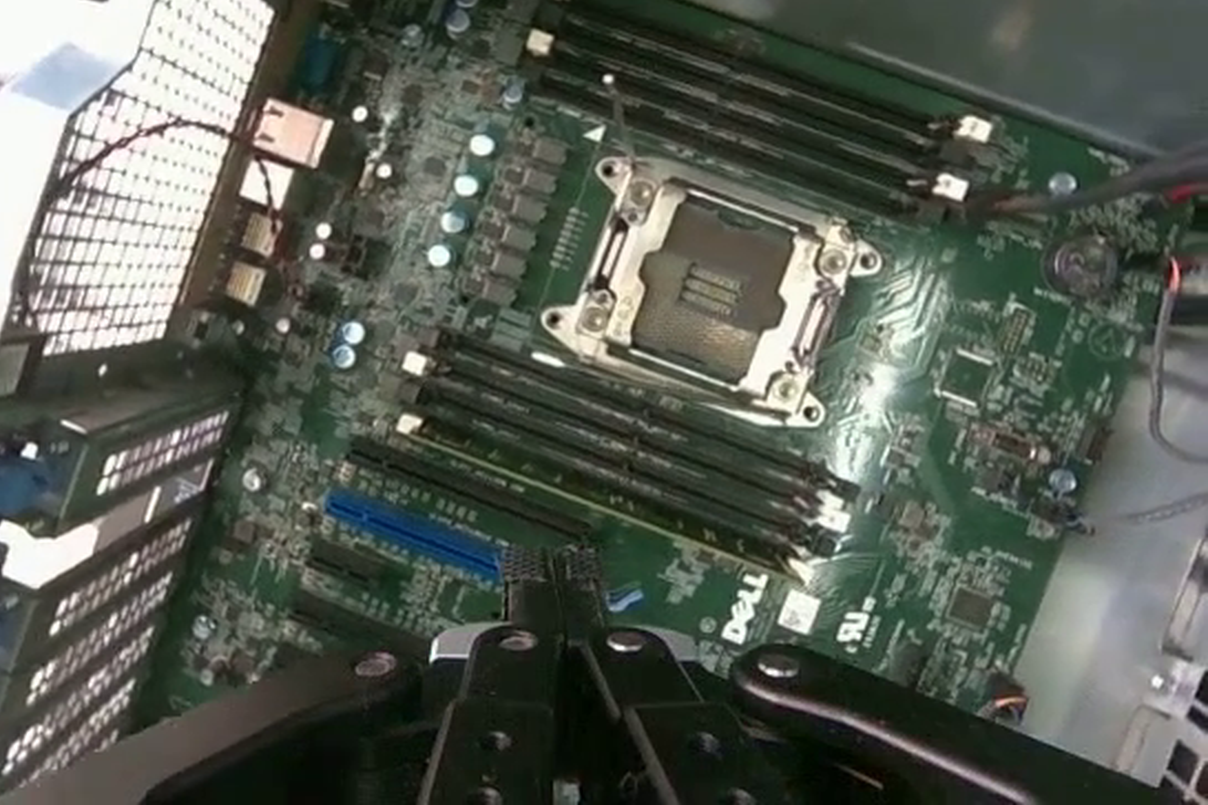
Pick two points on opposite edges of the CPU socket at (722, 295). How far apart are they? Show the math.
True span ~ 8.3 cm
Edge pixels: (596, 251), (826, 332)
Span in the image = sqrt((826 - 596)**2 + (332 - 251)**2) = 244 px
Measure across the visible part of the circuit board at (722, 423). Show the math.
True span ~ 29.6 cm
Edge pixels: (247, 316), (1074, 503)
Span in the image = sqrt((1074 - 247)**2 + (503 - 316)**2) = 848 px
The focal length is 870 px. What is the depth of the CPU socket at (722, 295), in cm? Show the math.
Distance from the camera = focal length * true span / span in the image = 870 * 8.3 / 244 = 29.6 cm
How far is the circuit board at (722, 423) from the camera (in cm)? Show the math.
Distance from the camera = focal length * true span / span in the image = 870 * 29.6 / 848 = 30.4 cm
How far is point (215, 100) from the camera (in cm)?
25.9
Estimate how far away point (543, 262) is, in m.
0.309
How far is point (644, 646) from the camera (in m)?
0.107
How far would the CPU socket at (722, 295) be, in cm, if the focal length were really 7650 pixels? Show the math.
Distance from the camera = focal length * true span / span in the image = 7650 * 8.3 / 244 = 260.2 cm
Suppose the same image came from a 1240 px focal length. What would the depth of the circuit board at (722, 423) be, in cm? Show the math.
Distance from the camera = focal length * true span / span in the image = 1240 * 29.6 / 848 = 43.3 cm
